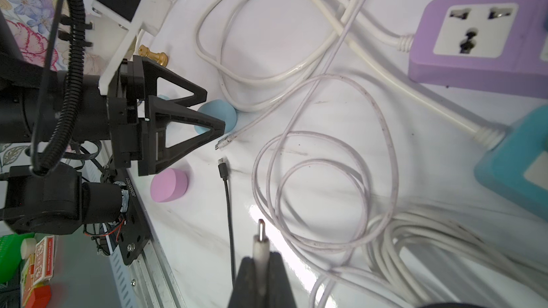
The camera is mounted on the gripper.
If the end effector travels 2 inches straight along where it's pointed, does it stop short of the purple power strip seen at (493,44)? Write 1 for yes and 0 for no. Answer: 1
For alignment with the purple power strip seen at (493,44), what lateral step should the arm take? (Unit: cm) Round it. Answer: 15 centimetres to the right.
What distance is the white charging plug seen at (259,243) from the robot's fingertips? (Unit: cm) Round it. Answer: Roughly 2 centimetres.
